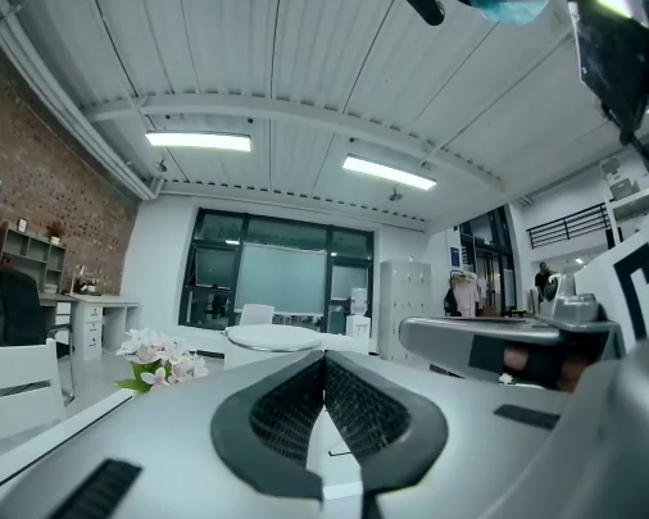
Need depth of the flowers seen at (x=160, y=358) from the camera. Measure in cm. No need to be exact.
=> 29 centimetres
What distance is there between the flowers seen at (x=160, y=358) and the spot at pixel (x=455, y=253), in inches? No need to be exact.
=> 209 inches
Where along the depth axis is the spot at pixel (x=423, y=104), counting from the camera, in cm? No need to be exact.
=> 142 centimetres
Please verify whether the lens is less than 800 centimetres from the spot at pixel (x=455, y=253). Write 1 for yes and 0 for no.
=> 1
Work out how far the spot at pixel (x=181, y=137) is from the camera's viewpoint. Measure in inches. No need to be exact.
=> 59 inches
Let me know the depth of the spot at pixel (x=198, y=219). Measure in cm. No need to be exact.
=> 324 centimetres
